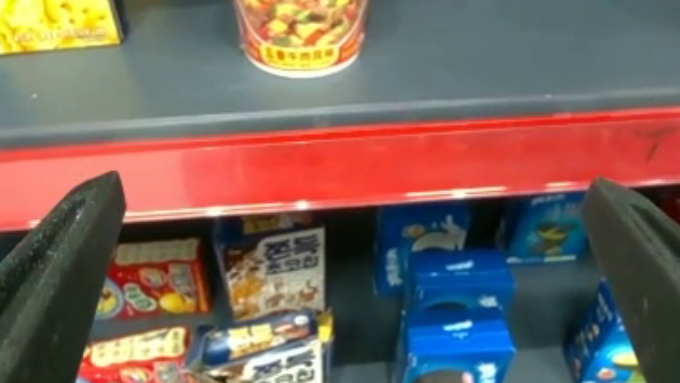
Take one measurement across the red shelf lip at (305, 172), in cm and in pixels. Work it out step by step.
True size ≈ 3.9 cm
Opposite edges: (303, 130), (308, 206)
Size in the image = √((308 - 303)² + (206 - 130)²) = 76 px
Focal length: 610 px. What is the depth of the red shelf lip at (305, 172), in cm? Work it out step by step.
Distance = focal length × true size / size in the image = 610 × 3.9 / 76 = 31.3 cm
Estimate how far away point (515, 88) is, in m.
0.316
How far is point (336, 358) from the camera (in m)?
0.672
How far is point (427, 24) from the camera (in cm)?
36.4
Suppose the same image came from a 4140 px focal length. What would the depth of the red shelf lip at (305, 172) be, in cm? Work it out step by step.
Distance = focal length × true size / size in the image = 4140 × 3.9 / 76 = 212.4 cm
